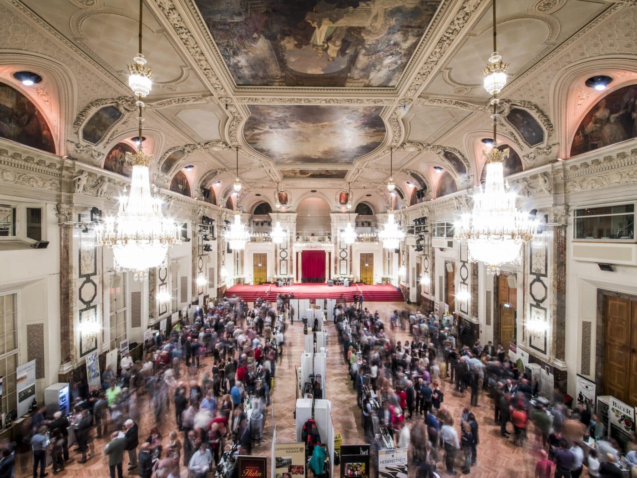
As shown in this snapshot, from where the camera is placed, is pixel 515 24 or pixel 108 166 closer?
pixel 515 24

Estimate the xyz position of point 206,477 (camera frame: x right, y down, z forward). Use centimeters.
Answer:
(-181, 386, 530)

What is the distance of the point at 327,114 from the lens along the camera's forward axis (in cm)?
985

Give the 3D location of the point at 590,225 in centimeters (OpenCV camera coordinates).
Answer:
(623, -32, 761)

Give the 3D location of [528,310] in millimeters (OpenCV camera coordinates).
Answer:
(5846, 1991, 9206)

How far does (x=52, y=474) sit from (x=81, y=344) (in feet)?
10.3

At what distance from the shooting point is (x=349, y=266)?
24.7 meters

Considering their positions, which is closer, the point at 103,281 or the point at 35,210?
the point at 35,210

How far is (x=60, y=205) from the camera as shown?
7.72 meters

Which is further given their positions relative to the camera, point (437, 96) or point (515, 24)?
point (437, 96)

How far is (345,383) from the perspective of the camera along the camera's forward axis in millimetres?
9899

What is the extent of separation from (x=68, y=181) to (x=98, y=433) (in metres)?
5.74

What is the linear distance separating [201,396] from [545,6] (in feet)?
32.4

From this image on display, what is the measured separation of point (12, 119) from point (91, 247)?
3395 millimetres

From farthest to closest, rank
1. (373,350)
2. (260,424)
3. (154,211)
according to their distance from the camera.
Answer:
(373,350) → (260,424) → (154,211)

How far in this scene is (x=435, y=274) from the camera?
16526mm

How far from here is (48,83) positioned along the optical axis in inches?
263

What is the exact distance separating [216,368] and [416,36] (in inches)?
344

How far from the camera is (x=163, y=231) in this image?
482 centimetres

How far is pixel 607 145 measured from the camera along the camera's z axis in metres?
6.97

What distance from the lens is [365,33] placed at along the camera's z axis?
224 inches

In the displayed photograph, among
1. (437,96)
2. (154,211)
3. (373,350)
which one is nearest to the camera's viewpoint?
(154,211)

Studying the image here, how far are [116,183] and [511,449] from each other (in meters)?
11.7
